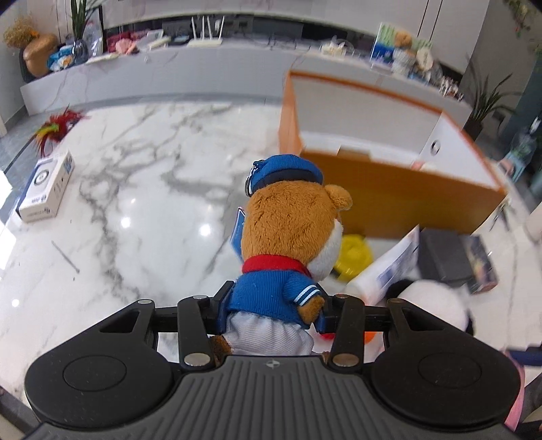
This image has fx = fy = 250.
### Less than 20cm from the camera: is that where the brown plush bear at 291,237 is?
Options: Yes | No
Yes

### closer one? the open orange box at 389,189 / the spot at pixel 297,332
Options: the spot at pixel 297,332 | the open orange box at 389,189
the spot at pixel 297,332

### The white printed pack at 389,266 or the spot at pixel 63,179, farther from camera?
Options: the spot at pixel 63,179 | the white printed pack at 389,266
the spot at pixel 63,179

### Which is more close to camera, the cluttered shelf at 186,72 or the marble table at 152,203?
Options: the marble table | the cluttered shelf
the marble table

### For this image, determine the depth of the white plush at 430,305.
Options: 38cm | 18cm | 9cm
18cm

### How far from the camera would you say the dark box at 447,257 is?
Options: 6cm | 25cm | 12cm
25cm

